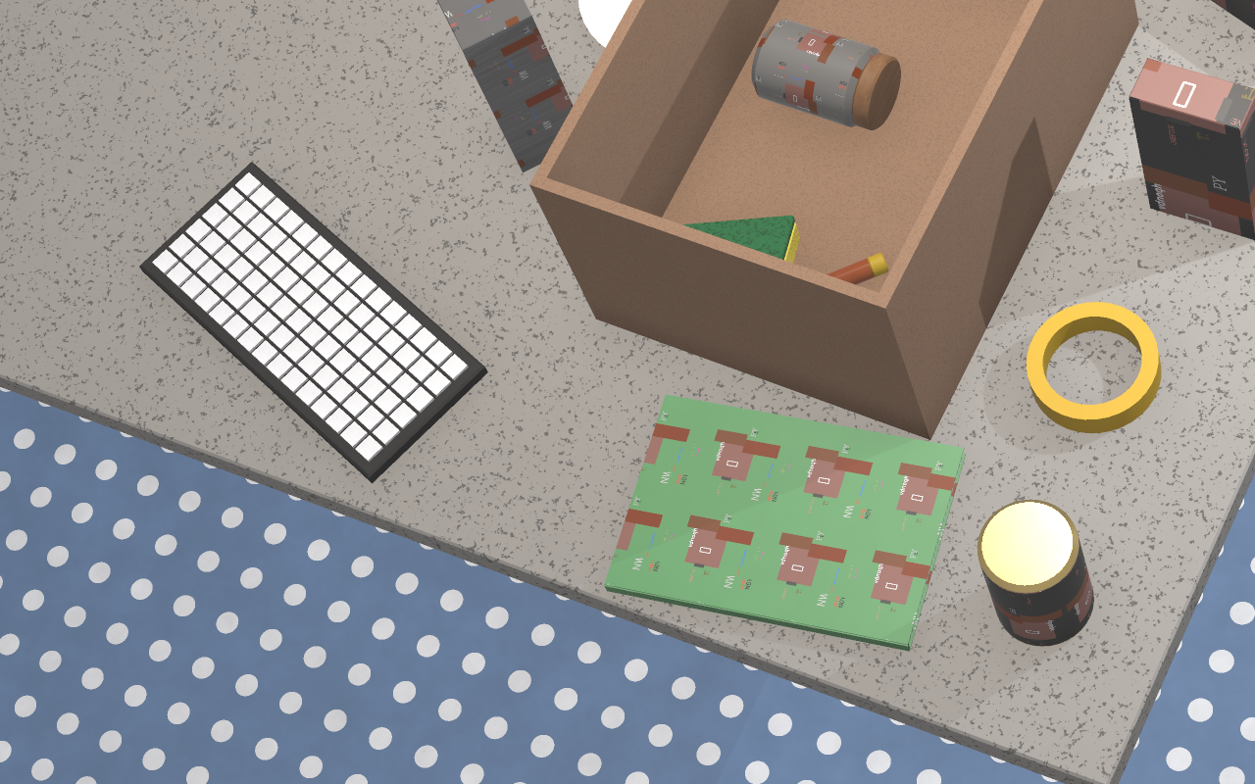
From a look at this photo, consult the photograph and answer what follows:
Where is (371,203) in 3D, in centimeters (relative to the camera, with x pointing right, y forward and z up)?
(-21.4, 299.8, 15.7)

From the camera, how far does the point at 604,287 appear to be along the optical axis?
9.277ft

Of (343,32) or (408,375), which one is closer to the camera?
(408,375)

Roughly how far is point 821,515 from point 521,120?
0.422 meters

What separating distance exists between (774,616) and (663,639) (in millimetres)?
919

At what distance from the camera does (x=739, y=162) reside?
9.622 feet

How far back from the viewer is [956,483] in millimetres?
2763

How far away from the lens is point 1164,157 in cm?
274.4

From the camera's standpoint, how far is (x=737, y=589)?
275.3 cm

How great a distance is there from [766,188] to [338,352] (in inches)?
14.63

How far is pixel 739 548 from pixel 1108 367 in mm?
318

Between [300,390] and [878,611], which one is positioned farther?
[300,390]

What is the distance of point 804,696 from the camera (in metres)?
3.586

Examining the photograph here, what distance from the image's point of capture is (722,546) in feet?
9.094

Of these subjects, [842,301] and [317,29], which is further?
[317,29]

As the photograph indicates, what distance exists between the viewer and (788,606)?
2737 mm

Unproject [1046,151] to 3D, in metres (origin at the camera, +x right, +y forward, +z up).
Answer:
(0.327, 2.806, 0.188)
